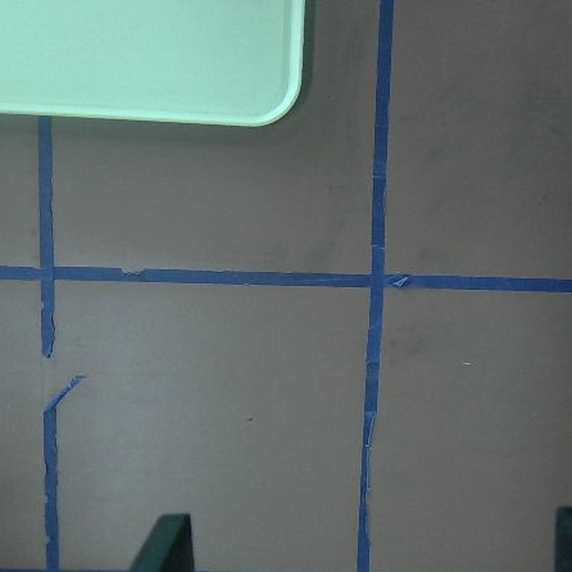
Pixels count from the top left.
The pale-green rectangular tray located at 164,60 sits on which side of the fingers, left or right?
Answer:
left
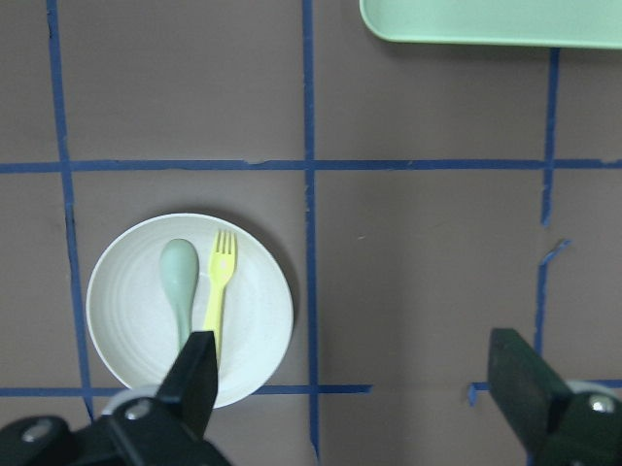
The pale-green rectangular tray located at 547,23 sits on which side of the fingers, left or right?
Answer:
right
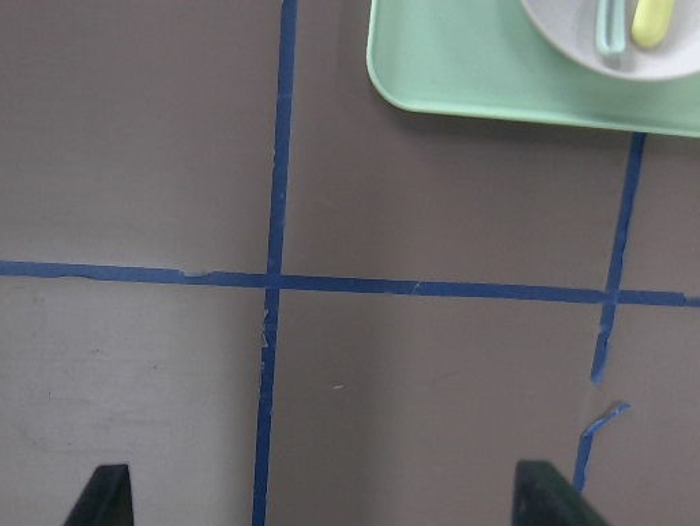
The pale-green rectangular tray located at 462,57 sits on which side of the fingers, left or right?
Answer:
right
